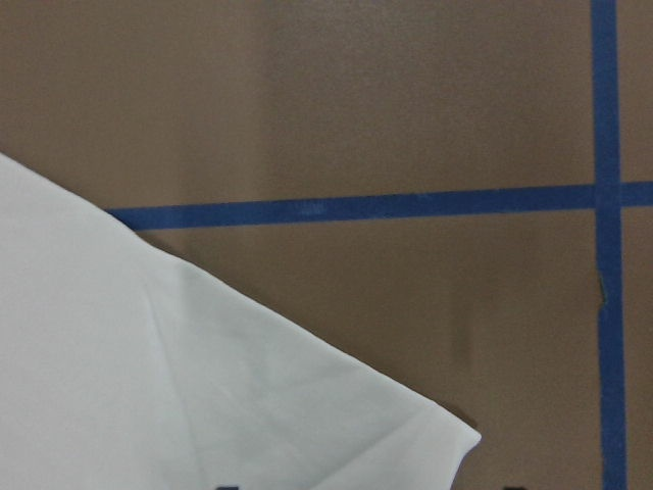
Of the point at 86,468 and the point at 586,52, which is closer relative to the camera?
the point at 586,52

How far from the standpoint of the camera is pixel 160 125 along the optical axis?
20.7 cm

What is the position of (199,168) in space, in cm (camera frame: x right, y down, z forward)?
(-5.6, -3.3, 20.6)

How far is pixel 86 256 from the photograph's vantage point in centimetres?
21.0

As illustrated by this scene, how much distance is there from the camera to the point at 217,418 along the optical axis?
0.207 meters

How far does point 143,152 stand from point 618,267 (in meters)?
0.207

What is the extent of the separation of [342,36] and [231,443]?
7.16 inches

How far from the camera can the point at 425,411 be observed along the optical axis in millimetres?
199

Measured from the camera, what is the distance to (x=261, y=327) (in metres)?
0.205

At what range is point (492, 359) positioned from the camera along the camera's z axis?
19.8cm

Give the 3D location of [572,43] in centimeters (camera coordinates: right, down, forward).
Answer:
(10.0, -8.2, 19.2)

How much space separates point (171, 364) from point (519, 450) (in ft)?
0.504

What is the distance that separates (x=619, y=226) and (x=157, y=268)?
19.5 centimetres

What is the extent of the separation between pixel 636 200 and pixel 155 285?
20.5 centimetres

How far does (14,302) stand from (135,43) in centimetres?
12.9

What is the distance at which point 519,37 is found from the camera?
0.193m

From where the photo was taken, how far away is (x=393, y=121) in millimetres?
199

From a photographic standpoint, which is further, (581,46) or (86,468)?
(86,468)

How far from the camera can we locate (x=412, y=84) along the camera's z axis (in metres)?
0.197

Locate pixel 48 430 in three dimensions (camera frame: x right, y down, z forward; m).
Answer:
(-0.127, 0.085, 0.214)
